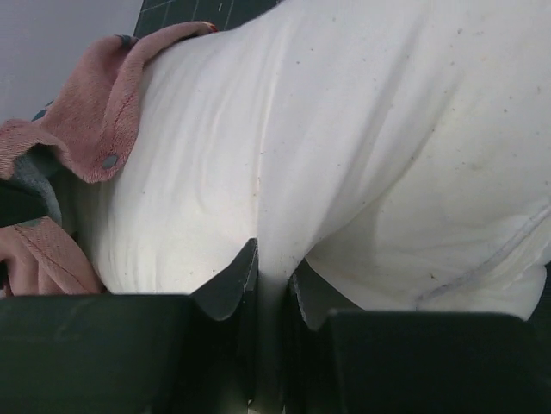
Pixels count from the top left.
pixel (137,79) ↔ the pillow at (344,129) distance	16.2 cm
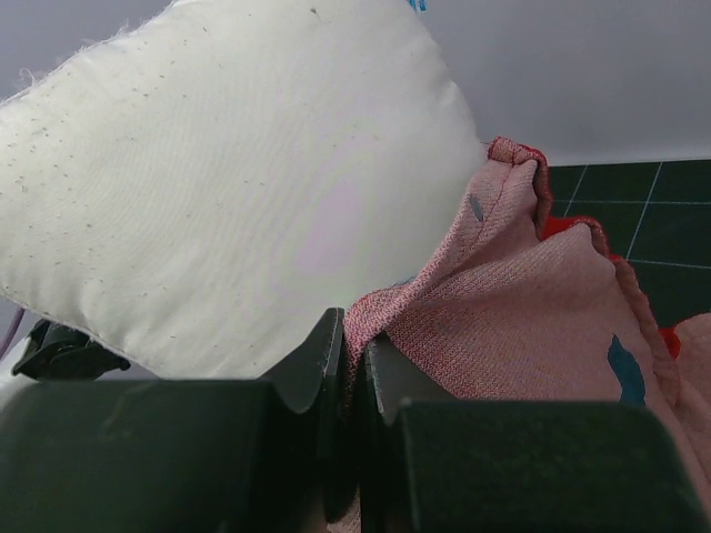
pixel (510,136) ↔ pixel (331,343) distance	79.0 cm
